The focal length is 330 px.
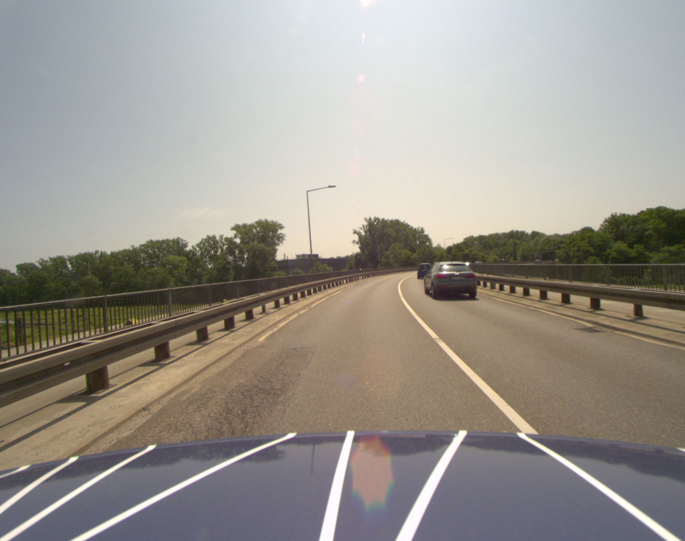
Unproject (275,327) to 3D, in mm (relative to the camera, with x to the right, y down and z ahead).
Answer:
(-1798, 1543, 9072)

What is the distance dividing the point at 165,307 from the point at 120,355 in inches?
257

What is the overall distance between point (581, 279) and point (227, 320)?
1366 cm

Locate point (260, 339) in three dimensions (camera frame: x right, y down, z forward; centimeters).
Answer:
(-187, 157, 770)

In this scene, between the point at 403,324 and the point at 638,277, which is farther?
the point at 638,277

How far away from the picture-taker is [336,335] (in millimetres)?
7903

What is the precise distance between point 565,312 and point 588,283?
4.44 metres

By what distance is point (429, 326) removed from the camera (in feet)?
29.1

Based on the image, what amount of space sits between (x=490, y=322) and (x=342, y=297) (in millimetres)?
8963

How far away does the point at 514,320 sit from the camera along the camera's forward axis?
30.4 ft

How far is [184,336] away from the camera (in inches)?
222

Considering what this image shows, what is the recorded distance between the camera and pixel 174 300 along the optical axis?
10.7m

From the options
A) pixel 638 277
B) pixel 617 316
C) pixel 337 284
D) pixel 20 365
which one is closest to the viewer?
pixel 20 365

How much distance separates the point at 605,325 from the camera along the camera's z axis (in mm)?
7646

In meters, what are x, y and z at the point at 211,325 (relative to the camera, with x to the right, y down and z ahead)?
(-2.58, 1.09, 6.67)

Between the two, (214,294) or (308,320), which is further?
(214,294)

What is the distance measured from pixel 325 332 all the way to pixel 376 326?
1575 millimetres

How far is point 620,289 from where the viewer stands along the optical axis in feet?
36.5

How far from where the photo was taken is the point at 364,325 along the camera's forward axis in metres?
9.40

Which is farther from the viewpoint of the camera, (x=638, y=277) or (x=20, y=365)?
(x=638, y=277)

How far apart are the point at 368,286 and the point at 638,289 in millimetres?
18405

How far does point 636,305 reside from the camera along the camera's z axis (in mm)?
6635

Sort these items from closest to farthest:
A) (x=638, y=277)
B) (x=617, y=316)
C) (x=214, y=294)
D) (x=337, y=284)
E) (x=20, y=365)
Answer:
(x=20, y=365), (x=617, y=316), (x=638, y=277), (x=214, y=294), (x=337, y=284)
